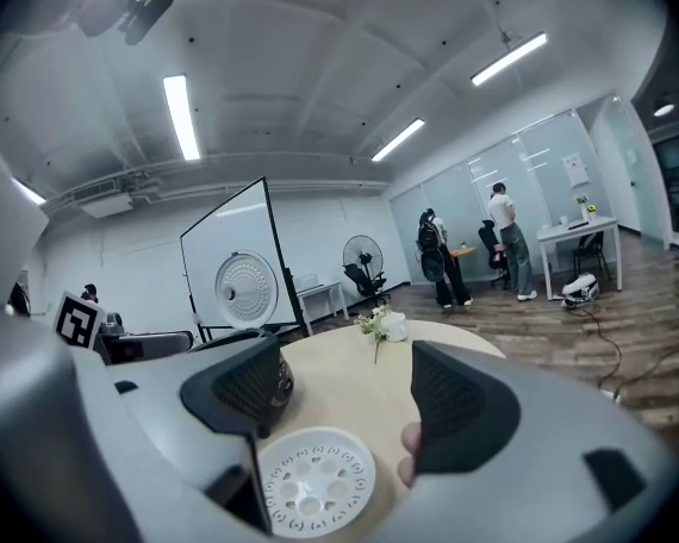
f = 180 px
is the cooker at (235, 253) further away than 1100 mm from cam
no
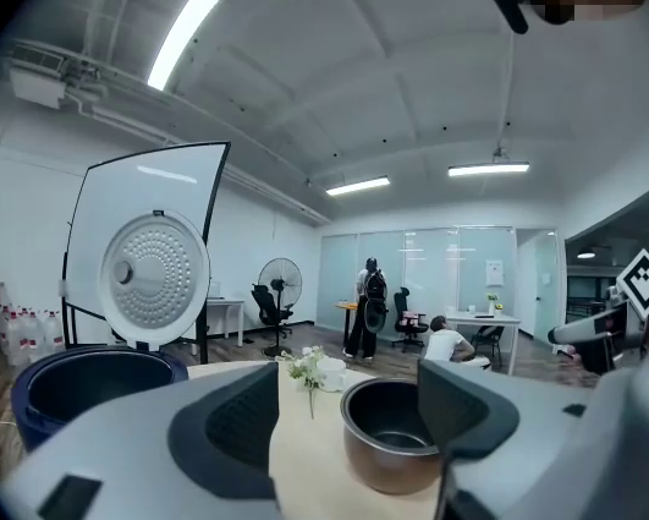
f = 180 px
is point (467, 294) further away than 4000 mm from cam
no
